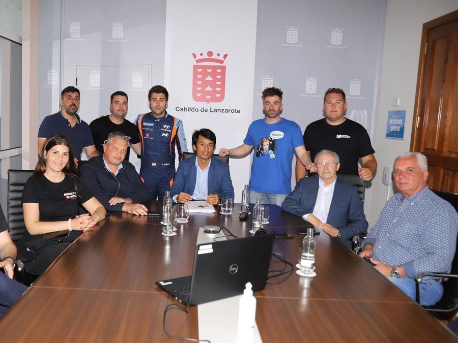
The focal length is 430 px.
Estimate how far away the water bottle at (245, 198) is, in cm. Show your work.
Edges: (245, 184), (245, 212)
True span ≈ 21.6 cm
Span in the image = 212 - 184 = 28 px
Distance from the camera = focal length × true span / span in the image = 430 × 21.6 / 28 = 331.7 cm
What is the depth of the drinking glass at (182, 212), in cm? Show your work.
Edges: (182, 203), (182, 223)
True span ≈ 13.9 cm
Span in the image = 223 - 203 = 20 px
Distance from the camera = focal length × true span / span in the image = 430 × 13.9 / 20 = 298.9 cm
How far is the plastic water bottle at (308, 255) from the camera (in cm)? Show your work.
Edges: (308, 228), (308, 277)
True span ≈ 23.9 cm
Span in the image = 277 - 228 = 49 px
Distance from the camera = focal length × true span / span in the image = 430 × 23.9 / 49 = 209.7 cm
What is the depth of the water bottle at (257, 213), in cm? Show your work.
Edges: (258, 198), (255, 233)
True span ≈ 23.8 cm
Span in the image = √((258 - 255)² + (233 - 198)²) = 35 px
Distance from the camera = focal length × true span / span in the image = 430 × 23.8 / 35 = 292.4 cm
